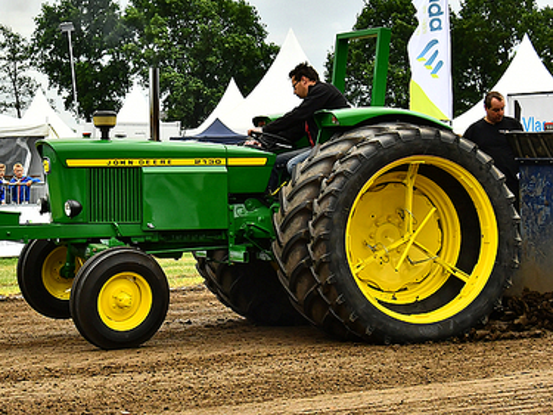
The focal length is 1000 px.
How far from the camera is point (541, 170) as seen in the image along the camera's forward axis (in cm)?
761

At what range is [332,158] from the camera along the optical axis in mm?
6890

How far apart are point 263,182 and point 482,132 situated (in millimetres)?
2003

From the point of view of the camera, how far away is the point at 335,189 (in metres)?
6.69

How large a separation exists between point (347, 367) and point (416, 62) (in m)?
11.4

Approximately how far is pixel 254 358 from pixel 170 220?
47.5 inches

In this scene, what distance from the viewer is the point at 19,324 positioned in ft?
28.9

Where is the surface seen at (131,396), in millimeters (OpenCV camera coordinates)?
(-785, 1027, 5411)

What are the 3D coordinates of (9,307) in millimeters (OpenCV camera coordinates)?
(-2730, 1027, 10104)

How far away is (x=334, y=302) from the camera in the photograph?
6.73m

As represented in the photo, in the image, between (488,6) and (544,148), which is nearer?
(544,148)

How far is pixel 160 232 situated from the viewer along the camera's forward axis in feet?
23.6

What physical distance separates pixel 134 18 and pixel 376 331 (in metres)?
58.6

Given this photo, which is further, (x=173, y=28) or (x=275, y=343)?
(x=173, y=28)

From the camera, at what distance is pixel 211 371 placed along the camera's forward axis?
6152 mm

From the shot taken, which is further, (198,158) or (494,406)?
(198,158)

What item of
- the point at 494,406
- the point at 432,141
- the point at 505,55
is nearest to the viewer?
the point at 494,406

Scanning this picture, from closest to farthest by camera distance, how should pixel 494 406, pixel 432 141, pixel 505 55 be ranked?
pixel 494 406, pixel 432 141, pixel 505 55

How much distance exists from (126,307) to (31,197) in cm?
1104

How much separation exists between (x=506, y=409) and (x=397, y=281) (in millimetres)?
2279

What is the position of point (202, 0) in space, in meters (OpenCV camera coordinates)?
(-4.82, -13.50, 65.32)

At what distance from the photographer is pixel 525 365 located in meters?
6.27

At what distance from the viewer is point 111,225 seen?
7057 millimetres
